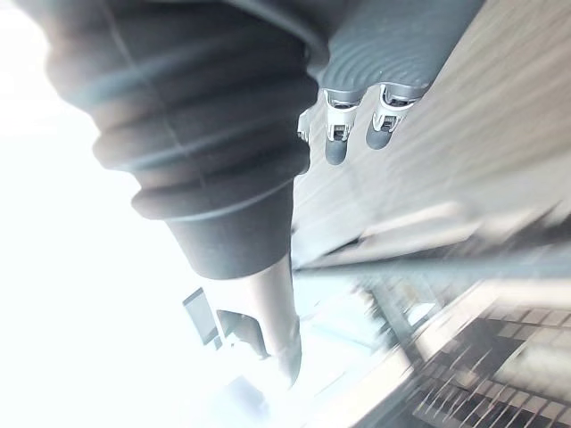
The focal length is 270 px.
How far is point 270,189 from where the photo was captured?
6.3cm

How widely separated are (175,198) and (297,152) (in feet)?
0.101

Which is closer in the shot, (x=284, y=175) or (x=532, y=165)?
(x=284, y=175)

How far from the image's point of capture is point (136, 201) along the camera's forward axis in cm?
6.5

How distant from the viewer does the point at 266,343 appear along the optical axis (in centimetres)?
11.2

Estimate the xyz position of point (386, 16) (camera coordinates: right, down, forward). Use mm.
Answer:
(26, -51, 65)

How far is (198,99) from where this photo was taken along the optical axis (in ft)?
0.168

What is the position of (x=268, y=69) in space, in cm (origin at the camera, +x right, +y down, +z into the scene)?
(-0.2, -3.2, 5.6)

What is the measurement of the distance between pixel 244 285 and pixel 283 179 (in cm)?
3.7

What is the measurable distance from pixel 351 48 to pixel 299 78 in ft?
0.094

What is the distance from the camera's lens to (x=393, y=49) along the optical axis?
0.077 m

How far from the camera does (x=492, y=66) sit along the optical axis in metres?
0.162

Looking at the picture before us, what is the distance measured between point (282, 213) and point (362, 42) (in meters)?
0.053

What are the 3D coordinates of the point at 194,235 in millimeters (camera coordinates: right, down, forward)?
(-22, 3, 72)

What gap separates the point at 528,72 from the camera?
0.226 metres

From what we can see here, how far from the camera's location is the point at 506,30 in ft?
0.766

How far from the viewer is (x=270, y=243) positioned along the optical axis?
0.249 feet

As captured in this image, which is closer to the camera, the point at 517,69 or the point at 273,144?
the point at 273,144

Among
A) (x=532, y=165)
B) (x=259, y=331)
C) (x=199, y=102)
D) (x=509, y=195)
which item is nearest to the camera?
(x=199, y=102)

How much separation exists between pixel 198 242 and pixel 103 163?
0.094 feet

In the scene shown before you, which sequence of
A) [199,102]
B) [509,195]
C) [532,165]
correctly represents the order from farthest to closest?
[509,195] > [532,165] > [199,102]

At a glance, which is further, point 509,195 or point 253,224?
point 509,195
